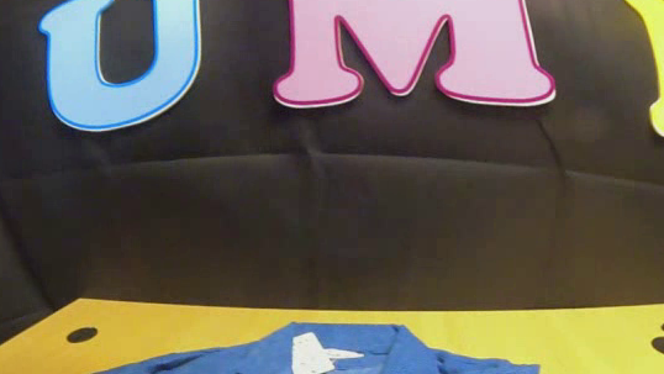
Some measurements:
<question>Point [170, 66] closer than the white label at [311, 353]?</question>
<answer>nope</answer>
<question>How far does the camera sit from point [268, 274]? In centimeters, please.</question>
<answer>approx. 57.6 centimeters</answer>
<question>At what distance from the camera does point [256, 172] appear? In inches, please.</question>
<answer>approx. 21.3 inches</answer>
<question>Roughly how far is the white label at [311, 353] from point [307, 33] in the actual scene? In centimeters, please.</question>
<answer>approx. 45.7 centimeters</answer>
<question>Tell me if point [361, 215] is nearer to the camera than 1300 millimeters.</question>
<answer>yep</answer>
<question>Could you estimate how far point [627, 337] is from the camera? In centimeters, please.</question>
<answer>approx. 39.9 centimeters</answer>
